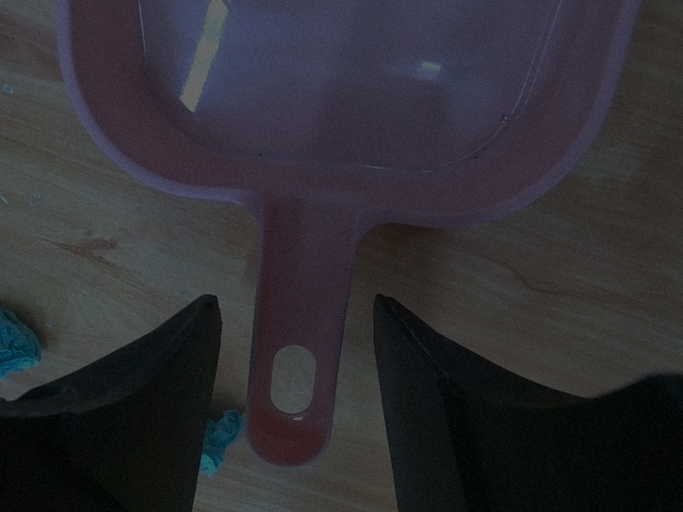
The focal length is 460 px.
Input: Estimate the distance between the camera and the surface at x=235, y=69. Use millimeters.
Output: 139 mm
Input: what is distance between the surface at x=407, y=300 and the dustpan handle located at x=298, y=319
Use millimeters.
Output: 54 mm
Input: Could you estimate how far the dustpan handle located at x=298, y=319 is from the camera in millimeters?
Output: 132 mm
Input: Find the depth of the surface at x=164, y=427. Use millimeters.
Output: 88 mm
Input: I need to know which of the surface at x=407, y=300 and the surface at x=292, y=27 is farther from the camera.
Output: the surface at x=407, y=300
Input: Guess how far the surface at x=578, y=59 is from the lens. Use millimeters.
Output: 123 mm
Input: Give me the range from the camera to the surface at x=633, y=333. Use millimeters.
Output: 175 mm
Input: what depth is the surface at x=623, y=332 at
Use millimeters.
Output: 175 mm
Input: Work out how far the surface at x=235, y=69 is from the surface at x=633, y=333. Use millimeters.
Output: 166 mm
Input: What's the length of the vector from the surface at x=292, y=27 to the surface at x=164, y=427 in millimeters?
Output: 113 mm
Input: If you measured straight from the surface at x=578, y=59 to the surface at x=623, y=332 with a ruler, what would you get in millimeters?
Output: 102 mm
